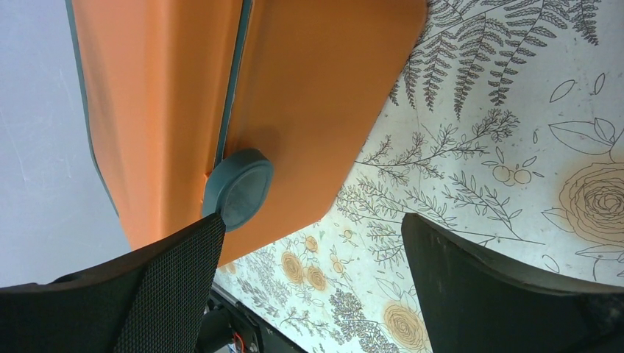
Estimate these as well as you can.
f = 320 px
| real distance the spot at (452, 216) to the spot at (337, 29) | 14 centimetres. |
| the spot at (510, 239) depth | 18 centimetres. |
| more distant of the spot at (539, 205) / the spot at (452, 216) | The spot at (452, 216). |
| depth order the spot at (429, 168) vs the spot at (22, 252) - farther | The spot at (22, 252). |
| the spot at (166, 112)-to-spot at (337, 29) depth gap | 3 centimetres. |
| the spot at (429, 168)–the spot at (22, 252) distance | 74 centimetres. |
